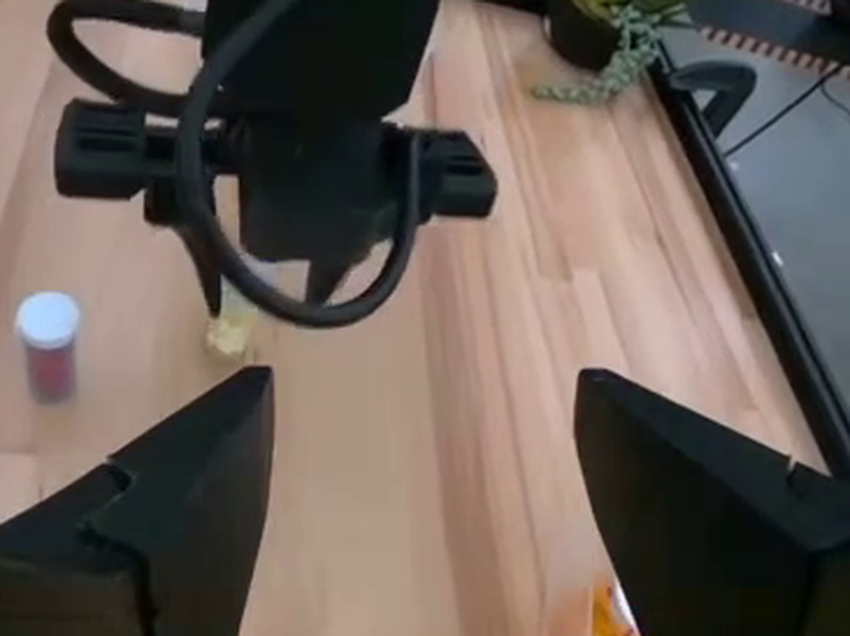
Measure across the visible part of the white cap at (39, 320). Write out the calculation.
Physical size: about 2.6 cm
Edges: (17, 320), (80, 320)
Size in pixels = 80 - 17 = 63 px
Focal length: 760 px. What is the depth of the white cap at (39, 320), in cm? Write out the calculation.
Distance from the camera = focal length * physical size / size in pixels = 760 * 2.6 / 63 = 31.4 cm
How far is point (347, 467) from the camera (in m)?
0.40
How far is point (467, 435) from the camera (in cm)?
42.8
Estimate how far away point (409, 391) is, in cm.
43.4
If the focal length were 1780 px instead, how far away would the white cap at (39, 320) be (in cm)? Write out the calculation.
Distance from the camera = focal length * physical size / size in pixels = 1780 * 2.6 / 63 = 73.5 cm
